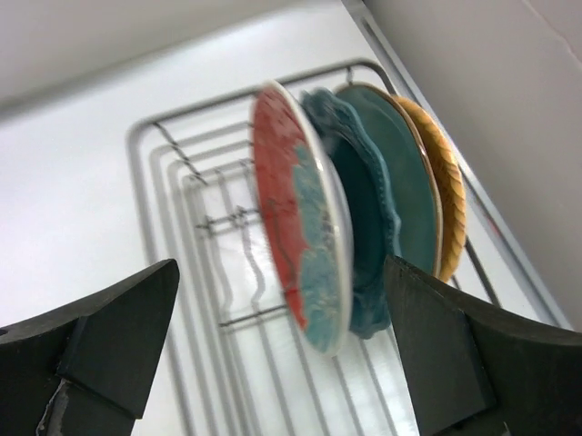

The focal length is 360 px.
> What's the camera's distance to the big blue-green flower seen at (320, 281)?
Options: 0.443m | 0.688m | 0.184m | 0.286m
0.286m
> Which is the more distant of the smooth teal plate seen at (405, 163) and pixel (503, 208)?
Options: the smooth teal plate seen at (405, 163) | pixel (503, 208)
pixel (503, 208)
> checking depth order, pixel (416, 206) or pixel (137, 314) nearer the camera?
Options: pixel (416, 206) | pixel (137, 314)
pixel (137, 314)
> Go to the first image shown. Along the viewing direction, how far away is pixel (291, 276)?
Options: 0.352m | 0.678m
0.352m
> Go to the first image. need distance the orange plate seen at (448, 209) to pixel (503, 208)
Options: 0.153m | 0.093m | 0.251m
0.251m
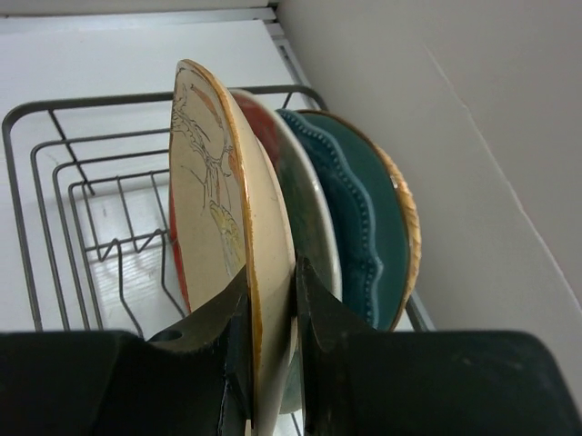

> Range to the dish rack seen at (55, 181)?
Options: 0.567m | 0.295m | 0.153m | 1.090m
0.295m
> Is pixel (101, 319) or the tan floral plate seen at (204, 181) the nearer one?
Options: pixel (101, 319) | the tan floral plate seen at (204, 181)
the tan floral plate seen at (204, 181)
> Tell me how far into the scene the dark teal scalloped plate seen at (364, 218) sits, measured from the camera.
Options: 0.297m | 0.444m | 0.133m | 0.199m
0.199m
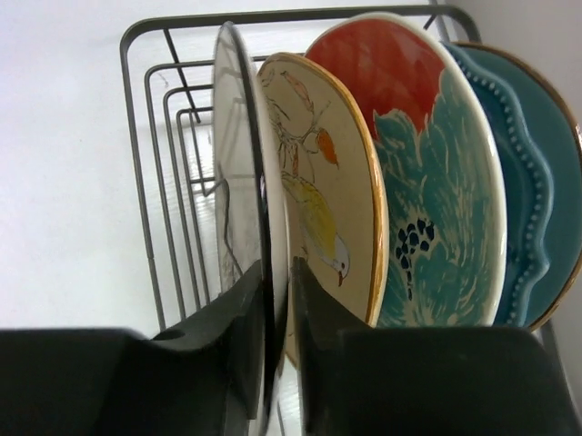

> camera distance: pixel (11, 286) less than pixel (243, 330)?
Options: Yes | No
No
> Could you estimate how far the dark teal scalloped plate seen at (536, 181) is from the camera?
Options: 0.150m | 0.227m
0.150m
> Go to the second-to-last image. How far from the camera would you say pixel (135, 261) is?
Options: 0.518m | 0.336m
0.336m
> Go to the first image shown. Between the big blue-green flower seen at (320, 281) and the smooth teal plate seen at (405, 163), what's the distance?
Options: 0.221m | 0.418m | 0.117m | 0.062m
0.117m
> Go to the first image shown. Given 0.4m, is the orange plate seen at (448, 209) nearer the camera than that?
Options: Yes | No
Yes
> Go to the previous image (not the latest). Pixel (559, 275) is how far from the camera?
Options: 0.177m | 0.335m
0.335m
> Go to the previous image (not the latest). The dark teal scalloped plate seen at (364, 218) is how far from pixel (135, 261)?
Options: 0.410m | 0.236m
0.236m
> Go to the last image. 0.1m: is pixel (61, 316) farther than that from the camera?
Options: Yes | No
Yes
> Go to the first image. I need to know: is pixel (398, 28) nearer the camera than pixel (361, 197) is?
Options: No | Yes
No
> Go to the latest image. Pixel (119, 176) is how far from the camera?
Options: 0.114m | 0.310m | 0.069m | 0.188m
0.310m
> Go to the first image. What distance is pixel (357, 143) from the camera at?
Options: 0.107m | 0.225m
0.225m
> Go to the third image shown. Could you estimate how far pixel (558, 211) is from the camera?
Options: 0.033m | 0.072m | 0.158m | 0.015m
0.158m
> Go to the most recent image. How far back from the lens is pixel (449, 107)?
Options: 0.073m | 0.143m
0.143m
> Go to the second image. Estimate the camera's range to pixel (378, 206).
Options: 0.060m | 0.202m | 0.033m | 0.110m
0.202m
